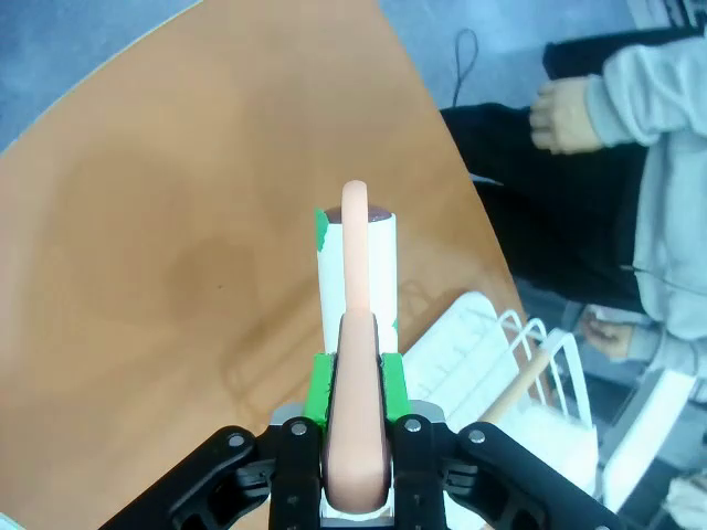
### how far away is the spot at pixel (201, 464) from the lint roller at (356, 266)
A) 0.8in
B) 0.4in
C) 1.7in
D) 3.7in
D) 3.7in

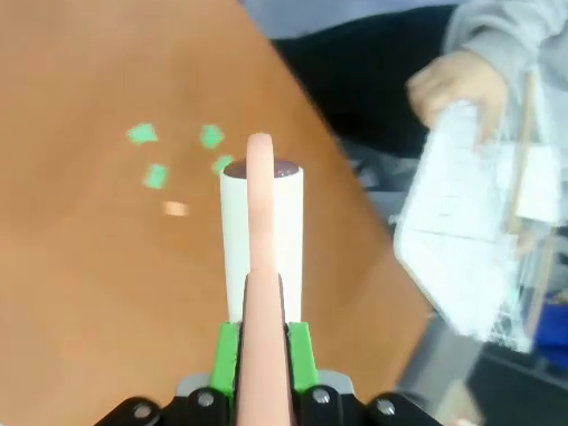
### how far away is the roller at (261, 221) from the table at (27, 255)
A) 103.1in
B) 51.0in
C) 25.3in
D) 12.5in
D) 12.5in

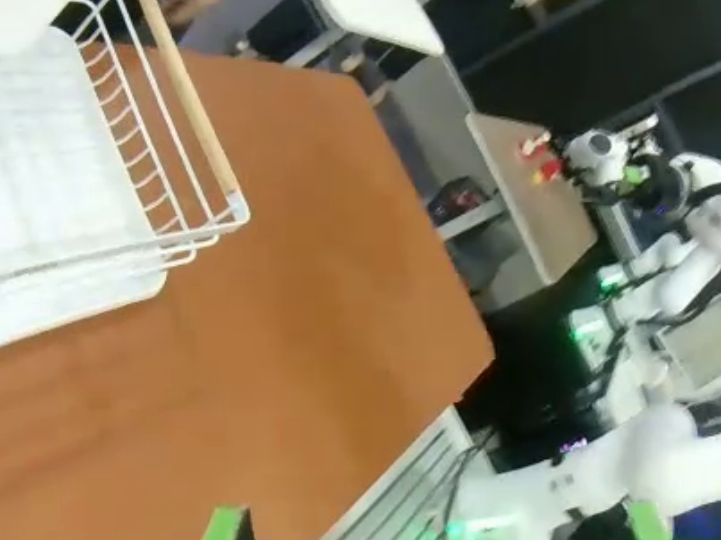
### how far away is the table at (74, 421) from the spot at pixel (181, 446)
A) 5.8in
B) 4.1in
B) 4.1in

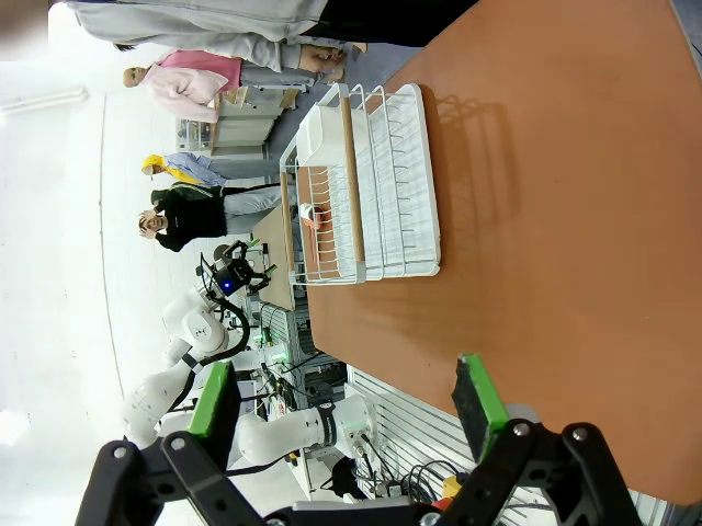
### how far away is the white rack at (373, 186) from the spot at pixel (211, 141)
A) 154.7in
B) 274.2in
A) 154.7in

